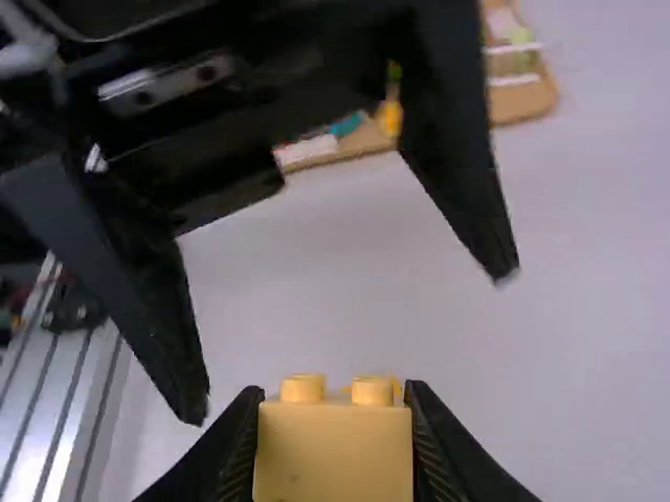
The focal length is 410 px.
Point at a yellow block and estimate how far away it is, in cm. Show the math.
Location: (333, 449)
Edge pixels: (259, 438), (410, 438)
Apparent size = 410 - 259 = 151 px
Real size ≈ 3.0 cm
Depth = focal length · real size / apparent size = 410 · 3.0 / 151 = 8.1 cm
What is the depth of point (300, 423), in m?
0.081
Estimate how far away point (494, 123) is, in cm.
44.3
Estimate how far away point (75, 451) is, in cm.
34.3
